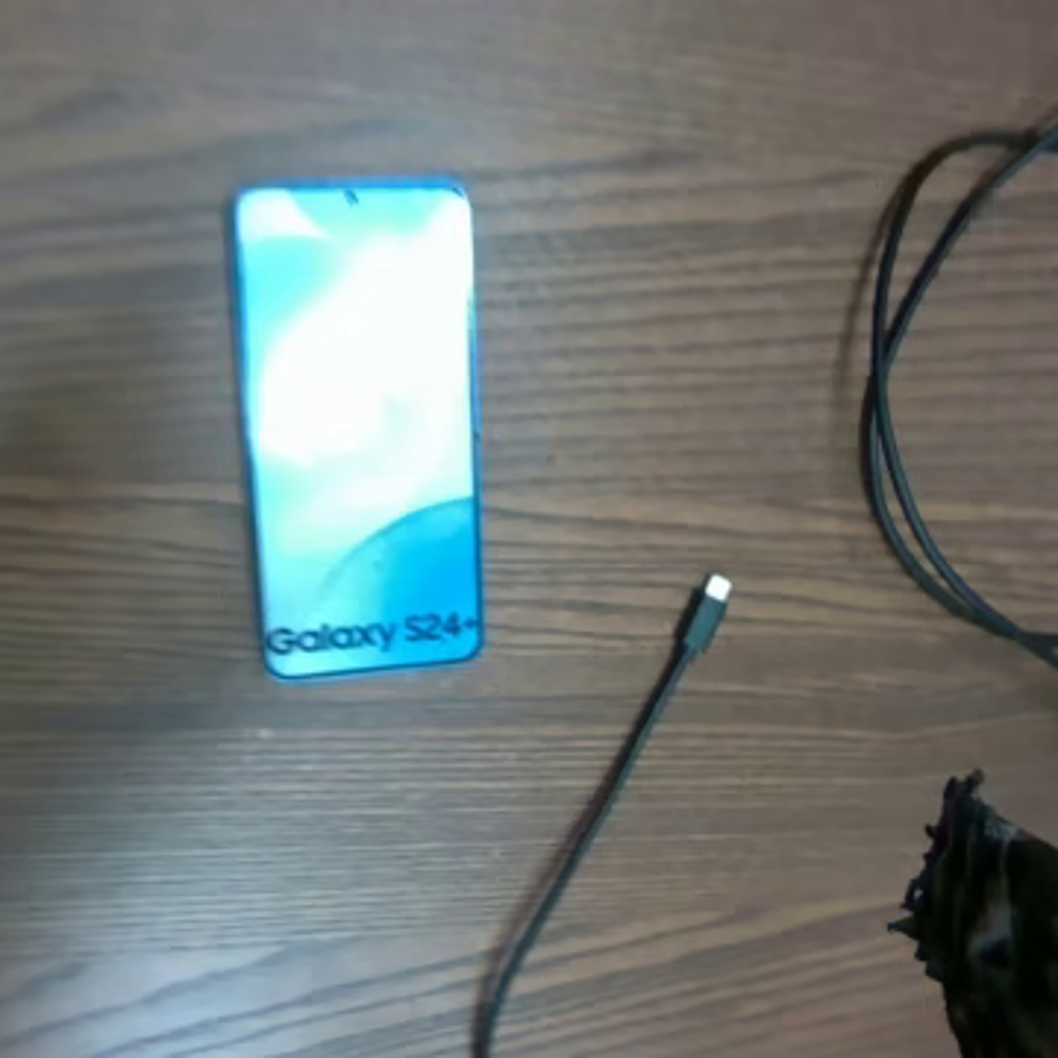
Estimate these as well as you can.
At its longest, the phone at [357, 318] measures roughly 155 mm.
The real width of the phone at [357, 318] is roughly 75 mm.
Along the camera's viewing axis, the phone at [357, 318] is 302 mm out.
